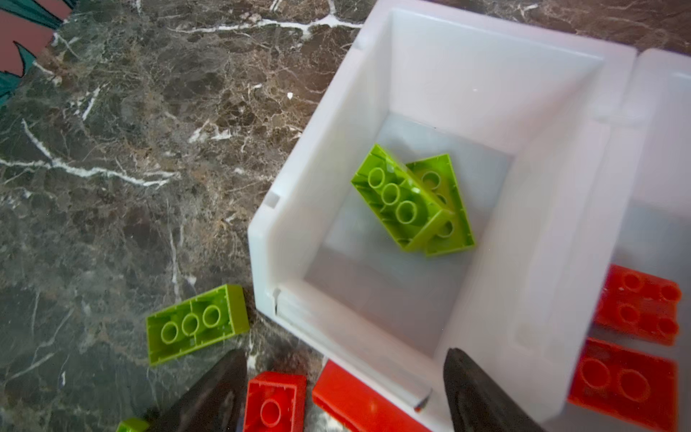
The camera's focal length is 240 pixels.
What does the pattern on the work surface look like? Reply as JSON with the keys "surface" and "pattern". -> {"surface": "dark grey-brown, stone-like", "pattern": "marbled with white veins"}
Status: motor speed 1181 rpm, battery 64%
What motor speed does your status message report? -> 1181 rpm
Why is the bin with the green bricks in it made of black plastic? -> It isn't black; it's white.
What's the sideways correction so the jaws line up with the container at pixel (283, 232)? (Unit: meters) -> 0.028 m left.
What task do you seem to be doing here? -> I seem to be sorting toy bricks into containers by colour.
